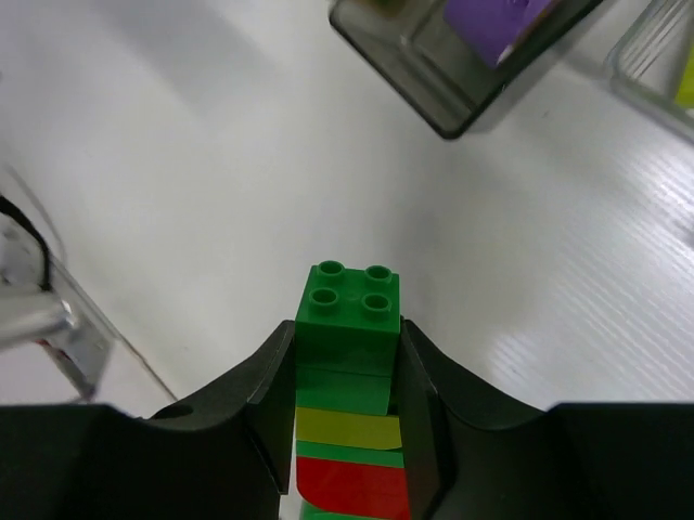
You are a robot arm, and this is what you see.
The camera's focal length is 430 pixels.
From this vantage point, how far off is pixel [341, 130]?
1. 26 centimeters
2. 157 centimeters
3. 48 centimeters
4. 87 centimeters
1. 26 centimeters
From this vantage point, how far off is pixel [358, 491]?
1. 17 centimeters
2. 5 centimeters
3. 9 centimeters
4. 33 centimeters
1. 17 centimeters
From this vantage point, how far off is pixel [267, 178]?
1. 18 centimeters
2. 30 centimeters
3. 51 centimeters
2. 30 centimeters
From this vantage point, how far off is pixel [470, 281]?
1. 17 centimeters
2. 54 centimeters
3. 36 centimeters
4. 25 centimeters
4. 25 centimeters
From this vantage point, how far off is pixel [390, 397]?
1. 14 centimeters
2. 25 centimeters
1. 14 centimeters
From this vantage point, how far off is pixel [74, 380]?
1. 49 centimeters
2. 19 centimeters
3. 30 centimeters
1. 49 centimeters
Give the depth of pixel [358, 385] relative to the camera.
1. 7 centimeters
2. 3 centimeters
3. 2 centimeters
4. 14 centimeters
4. 14 centimeters
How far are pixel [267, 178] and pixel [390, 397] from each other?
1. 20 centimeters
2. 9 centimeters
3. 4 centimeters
1. 20 centimeters
